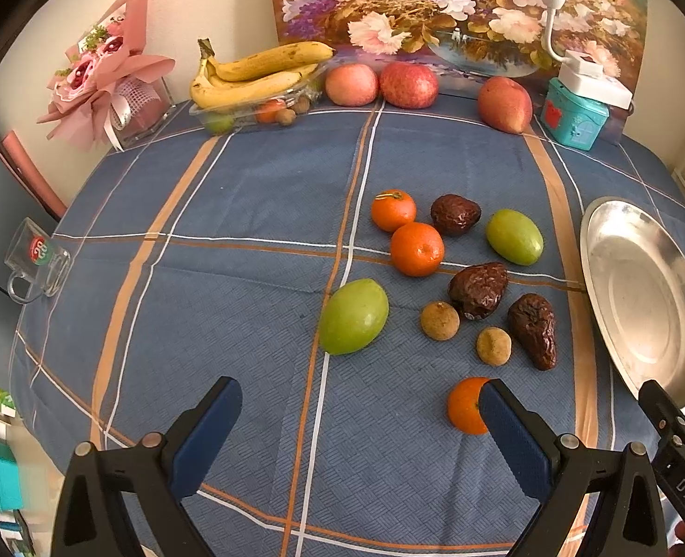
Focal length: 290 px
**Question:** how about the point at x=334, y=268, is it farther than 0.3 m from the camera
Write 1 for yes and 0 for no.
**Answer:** 0

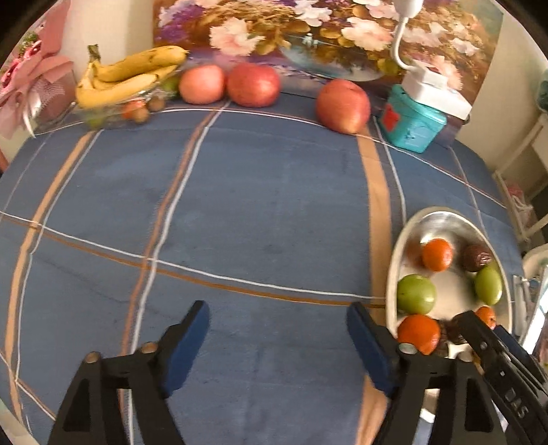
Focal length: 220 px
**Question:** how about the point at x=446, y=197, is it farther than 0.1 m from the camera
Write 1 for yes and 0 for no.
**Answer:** 1

